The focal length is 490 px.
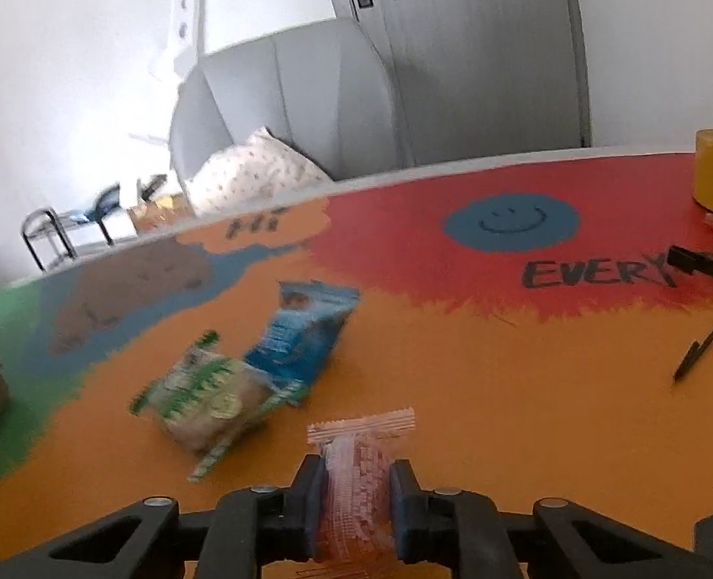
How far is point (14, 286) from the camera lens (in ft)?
1.718

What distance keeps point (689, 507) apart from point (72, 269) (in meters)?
0.580

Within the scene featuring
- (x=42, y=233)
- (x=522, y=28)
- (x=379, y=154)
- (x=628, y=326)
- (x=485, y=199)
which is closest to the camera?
(x=628, y=326)

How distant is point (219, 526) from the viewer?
7.6cm

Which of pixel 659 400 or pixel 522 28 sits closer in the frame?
pixel 659 400

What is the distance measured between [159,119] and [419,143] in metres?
1.075

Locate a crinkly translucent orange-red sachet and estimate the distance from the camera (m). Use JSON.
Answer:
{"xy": [357, 489], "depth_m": 0.118}

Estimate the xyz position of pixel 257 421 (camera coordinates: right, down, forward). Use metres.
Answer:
(-0.044, 0.057, 0.207)

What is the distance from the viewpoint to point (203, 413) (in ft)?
0.681

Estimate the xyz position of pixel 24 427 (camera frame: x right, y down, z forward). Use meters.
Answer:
(-0.226, 0.086, 0.268)

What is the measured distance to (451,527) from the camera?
86 mm

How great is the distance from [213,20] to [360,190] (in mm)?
1628

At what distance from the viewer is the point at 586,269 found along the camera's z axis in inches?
10.53

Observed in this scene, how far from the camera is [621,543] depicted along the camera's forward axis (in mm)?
67

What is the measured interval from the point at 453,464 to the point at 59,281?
1.571 ft

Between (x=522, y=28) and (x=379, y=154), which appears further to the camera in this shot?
(x=522, y=28)

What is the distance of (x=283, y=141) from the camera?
99.7cm

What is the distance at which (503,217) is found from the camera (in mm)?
341
